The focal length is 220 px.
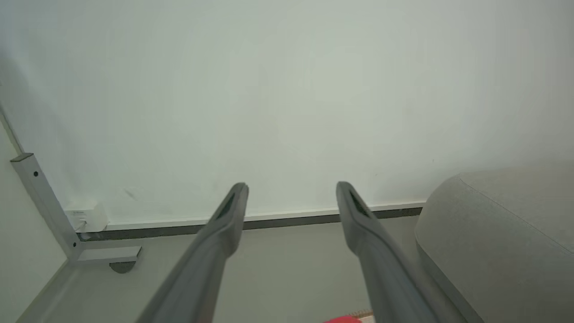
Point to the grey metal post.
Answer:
[43, 204]

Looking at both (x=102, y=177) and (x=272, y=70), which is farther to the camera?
(x=102, y=177)

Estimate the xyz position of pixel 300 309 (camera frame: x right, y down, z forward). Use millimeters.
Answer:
(30, 362, 561)

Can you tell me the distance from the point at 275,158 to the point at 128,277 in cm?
56.6

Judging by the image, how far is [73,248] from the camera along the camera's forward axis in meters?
0.572

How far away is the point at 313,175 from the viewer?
755 mm

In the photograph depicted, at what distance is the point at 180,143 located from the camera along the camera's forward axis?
25.12 inches

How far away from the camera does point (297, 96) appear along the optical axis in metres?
0.625

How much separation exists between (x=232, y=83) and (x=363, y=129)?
421 millimetres

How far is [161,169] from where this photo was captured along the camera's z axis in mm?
666

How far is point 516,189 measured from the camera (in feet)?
1.455

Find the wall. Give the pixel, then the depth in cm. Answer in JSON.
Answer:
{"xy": [287, 89], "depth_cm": 61.3}

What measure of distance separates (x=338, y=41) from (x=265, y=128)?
0.303 metres

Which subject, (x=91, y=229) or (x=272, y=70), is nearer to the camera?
(x=272, y=70)

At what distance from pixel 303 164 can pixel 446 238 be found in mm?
437

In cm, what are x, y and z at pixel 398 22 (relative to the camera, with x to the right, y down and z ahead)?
(29.2, -39.5, 57.0)

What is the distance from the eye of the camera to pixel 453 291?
1.715 feet

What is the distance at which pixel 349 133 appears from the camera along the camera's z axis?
2.300ft

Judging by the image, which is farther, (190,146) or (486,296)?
(190,146)
